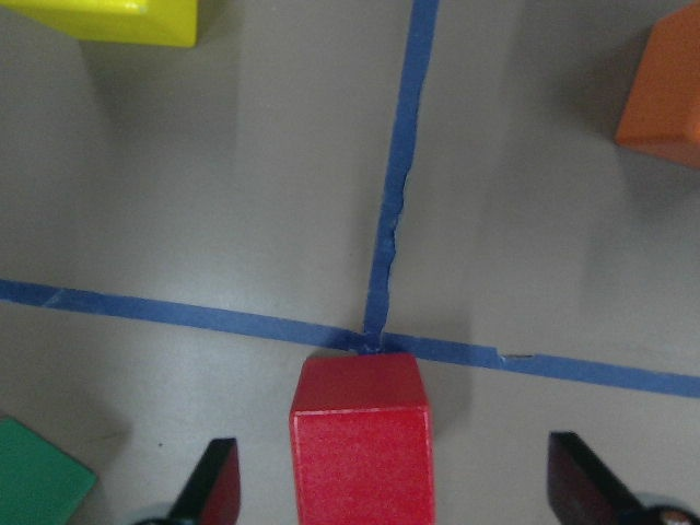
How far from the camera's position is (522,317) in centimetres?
21.7

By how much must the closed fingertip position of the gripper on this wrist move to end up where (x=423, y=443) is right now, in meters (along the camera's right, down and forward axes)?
(0.012, 0.004, 0.015)

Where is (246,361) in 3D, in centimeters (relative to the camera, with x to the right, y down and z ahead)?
(-4.8, 4.5, 22.2)

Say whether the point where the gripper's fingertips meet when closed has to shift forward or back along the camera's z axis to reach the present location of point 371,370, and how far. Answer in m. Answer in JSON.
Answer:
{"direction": "forward", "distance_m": 0.043}

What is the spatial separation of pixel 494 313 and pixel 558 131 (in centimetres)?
7.9

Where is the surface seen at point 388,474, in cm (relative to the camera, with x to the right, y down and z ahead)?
(1.1, 7.5, 17.6)

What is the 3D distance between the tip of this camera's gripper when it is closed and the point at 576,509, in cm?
5.6

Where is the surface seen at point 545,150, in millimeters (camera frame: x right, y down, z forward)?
(76, -44, 204)

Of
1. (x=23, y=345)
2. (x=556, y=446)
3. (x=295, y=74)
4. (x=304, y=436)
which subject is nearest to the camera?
(x=556, y=446)

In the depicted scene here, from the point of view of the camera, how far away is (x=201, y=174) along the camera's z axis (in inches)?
8.17

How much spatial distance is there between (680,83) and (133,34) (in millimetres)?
189

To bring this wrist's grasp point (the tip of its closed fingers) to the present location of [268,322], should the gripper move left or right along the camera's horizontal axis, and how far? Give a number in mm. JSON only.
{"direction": "left", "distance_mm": 49}

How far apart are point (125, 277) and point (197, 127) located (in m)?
0.071

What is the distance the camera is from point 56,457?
0.737ft

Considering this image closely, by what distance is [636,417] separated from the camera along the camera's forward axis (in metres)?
0.224

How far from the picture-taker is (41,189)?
210mm

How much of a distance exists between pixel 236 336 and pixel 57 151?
106 mm

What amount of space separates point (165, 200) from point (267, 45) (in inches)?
2.96

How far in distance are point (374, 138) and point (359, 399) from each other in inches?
4.01

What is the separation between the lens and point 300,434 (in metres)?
0.175

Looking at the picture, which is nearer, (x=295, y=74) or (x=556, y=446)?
(x=556, y=446)

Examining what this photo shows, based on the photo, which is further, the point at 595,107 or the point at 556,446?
the point at 595,107

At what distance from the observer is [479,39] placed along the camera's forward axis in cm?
19.7

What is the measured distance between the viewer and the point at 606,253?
21.1cm

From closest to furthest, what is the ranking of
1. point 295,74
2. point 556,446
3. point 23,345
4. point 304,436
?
point 556,446 < point 304,436 < point 295,74 < point 23,345

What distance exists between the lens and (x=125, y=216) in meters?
0.211

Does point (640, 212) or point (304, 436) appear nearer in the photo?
point (304, 436)
